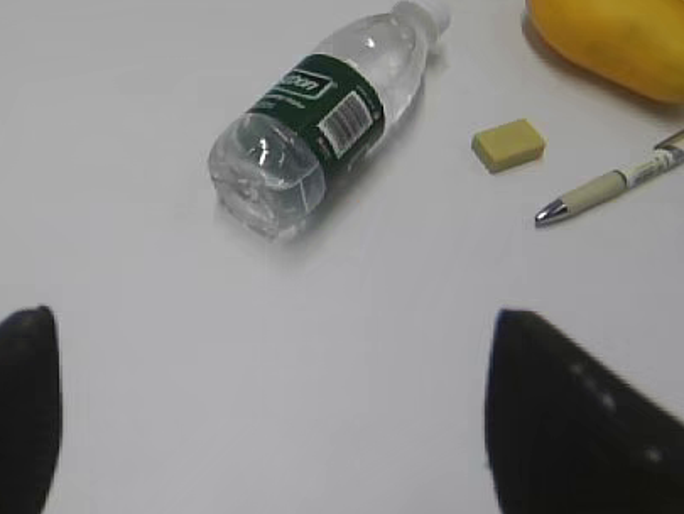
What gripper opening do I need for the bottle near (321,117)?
~5.9 cm
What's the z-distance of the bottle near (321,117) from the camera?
~39.8 cm
